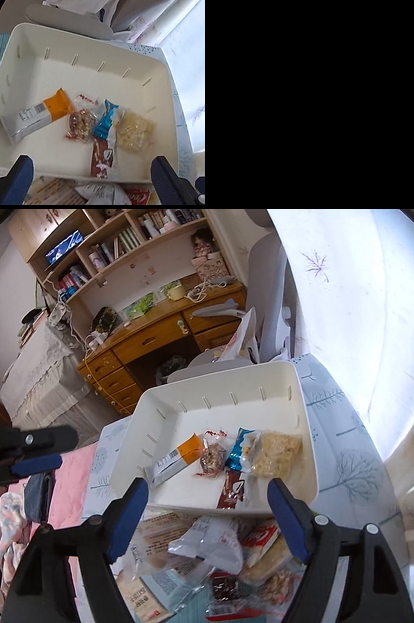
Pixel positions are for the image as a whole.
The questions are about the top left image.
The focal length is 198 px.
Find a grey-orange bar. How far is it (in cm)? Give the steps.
Location: (38, 115)
Opposite edges: (6, 131), (71, 100)
Apparent size = √((71 - 6)² + (131 - 100)²) = 72 px
True size ≈ 13.1 cm
Depth = focal length × true size / apparent size = 198 × 13.1 / 72 = 36.0 cm
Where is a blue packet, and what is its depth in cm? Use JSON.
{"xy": [106, 123], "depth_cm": 36.8}
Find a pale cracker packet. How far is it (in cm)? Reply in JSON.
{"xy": [135, 133], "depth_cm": 37.1}
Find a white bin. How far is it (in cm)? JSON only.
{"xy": [33, 57], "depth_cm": 39.3}
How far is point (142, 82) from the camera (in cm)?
45.6
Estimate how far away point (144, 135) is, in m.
0.376
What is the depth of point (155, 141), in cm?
38.4
